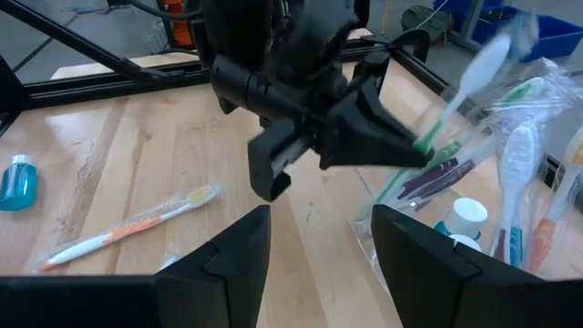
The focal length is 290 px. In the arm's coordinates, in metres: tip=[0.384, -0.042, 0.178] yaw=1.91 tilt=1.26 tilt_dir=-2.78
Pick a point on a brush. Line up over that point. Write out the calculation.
Brush: at (205, 194)
Spot straight below the gripper: below the image
Error right in the image ≈ -0.123 m
Error up in the image ≈ 0.173 m
Image right, in the arm's axes = (cos(yaw), sin(yaw)) = (cos(1.91), sin(1.91)) = (-0.333, 0.943)
Image up, in the arm's axes = (-sin(yaw), cos(yaw)) = (-0.943, -0.333)
Move = error right × image right + error up × image up = -0.123 × (-0.333, 0.943) + 0.173 × (-0.943, -0.333) = (-0.122, -0.174) m
Goal = tip + move = (0.384, -0.042) + (-0.122, -0.174) = (0.262, -0.216) m
Length of the move = √((-0.122)² + (-0.174)²) = 0.213 m
Lined up to begin with (within 0.02 m)? 0.213 ≥ 0.02, so no
